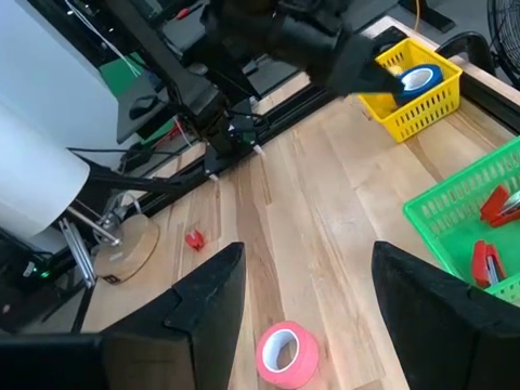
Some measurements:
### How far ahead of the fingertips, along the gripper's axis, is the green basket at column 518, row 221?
about 0.196 meters

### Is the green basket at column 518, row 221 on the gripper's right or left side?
right

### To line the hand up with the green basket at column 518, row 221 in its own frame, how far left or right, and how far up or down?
0.209 meters to the right / 0.080 meters down

